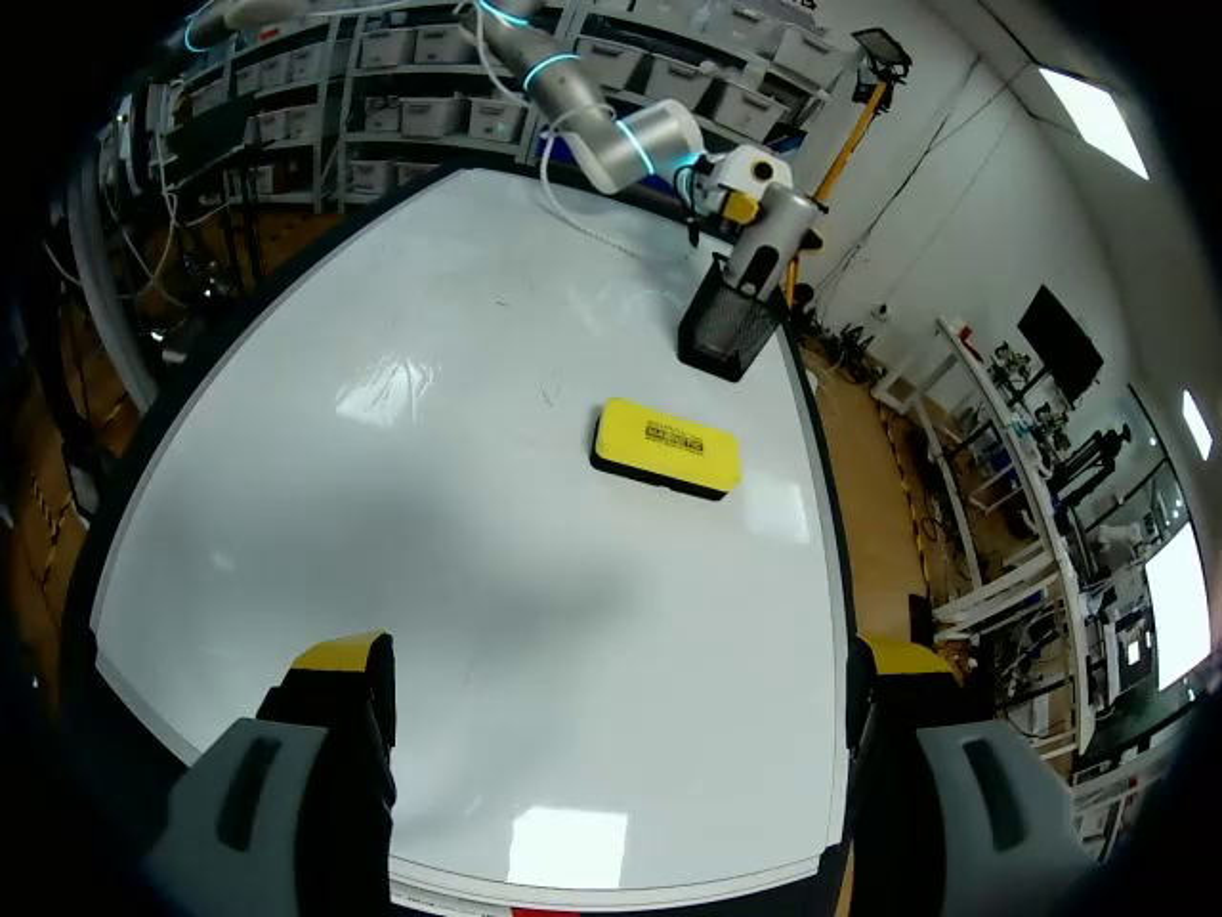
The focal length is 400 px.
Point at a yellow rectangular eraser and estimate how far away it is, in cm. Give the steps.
Pixel: (642, 444)
Edge pixels: (598, 431), (740, 470)
Span in pixels = sqrt((740 - 598)^2 + (470 - 431)^2) = 147 px
Physical span: about 11.1 cm
Distance = focal length * physical span / span in pixels = 400 * 11.1 / 147 = 30.2 cm
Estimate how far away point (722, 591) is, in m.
0.262
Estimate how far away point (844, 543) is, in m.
0.326
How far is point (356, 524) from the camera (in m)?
0.206
